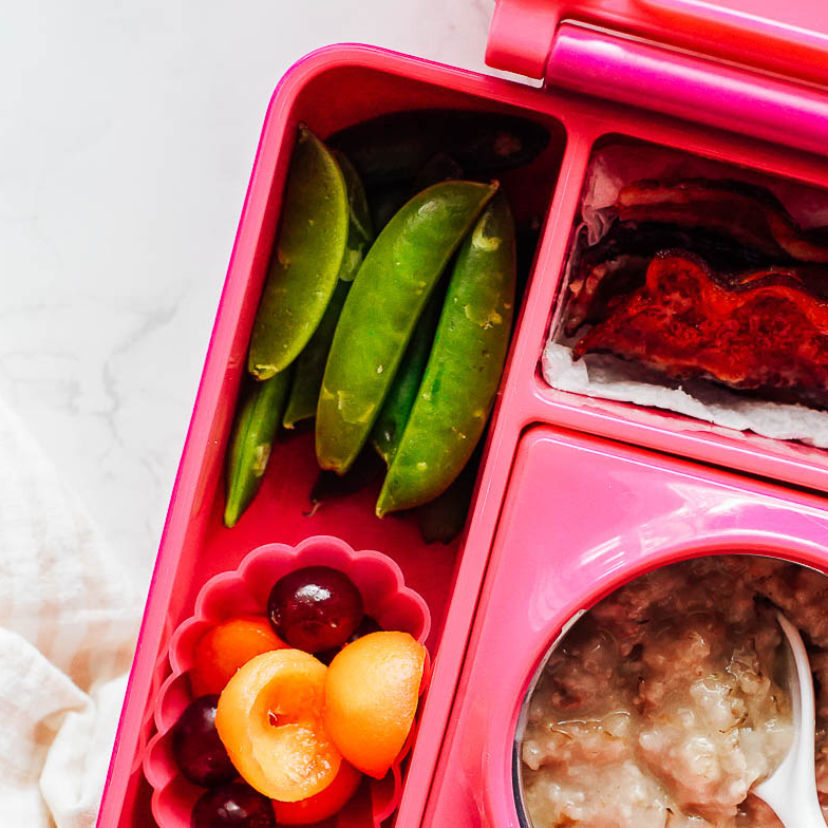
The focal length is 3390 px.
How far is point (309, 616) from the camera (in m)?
0.71
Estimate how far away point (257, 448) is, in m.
0.73
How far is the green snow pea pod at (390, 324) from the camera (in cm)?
71.9
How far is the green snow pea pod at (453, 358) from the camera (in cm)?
71.9
